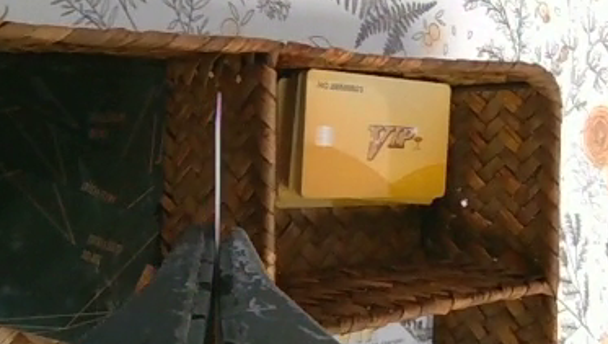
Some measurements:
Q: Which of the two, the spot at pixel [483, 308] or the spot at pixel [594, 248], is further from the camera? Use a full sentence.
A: Between the spot at pixel [594, 248] and the spot at pixel [483, 308], the one that lies farther from the camera is the spot at pixel [594, 248].
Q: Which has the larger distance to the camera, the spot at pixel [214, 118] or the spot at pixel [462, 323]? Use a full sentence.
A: Between the spot at pixel [462, 323] and the spot at pixel [214, 118], the one that lies farther from the camera is the spot at pixel [462, 323].
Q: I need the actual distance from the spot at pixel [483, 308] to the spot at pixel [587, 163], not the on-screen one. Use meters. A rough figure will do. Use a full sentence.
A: The distance from the spot at pixel [483, 308] to the spot at pixel [587, 163] is 0.17 meters.
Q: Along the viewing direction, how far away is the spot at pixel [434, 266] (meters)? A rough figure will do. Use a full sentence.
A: The range from the camera to the spot at pixel [434, 266] is 0.34 meters.
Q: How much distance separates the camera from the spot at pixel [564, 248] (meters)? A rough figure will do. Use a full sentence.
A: From where the picture was taken, the spot at pixel [564, 248] is about 0.45 meters away.
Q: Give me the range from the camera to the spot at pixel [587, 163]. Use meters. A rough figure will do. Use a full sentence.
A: The range from the camera to the spot at pixel [587, 163] is 0.46 meters.
